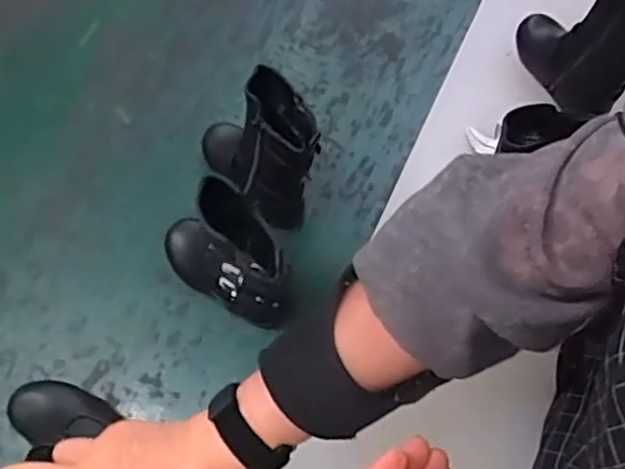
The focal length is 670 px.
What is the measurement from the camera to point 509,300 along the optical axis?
1.113ft

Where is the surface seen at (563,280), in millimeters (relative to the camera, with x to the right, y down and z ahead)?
(124, 23, 323)

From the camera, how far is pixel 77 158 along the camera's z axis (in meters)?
0.779

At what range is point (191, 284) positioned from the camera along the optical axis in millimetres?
679

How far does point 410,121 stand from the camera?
2.504 feet

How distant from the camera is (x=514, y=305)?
0.340m

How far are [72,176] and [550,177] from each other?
591 mm

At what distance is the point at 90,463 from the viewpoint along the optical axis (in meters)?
0.438

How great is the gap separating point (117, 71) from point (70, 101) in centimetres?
6.2

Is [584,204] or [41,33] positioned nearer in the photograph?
[584,204]

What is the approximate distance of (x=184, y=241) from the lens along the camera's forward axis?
684mm

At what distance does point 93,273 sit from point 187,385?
165mm

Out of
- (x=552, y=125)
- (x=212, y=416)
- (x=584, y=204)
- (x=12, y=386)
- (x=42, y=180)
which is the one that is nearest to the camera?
(x=584, y=204)

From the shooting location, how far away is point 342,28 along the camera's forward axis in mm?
829

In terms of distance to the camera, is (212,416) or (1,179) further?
(1,179)

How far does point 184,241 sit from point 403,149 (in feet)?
0.845

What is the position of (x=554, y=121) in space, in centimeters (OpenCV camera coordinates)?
(18.9, -8.7, 51.9)

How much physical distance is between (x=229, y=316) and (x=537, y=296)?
0.384 metres

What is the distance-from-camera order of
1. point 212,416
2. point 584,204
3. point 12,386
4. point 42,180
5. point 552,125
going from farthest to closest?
point 42,180, point 12,386, point 552,125, point 212,416, point 584,204

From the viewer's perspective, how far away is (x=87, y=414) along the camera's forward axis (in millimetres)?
592

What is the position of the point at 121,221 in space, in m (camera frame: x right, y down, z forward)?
(-0.204, -0.012, 0.745)

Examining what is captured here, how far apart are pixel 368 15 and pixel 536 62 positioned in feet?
0.758

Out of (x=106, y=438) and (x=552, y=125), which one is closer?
(x=106, y=438)
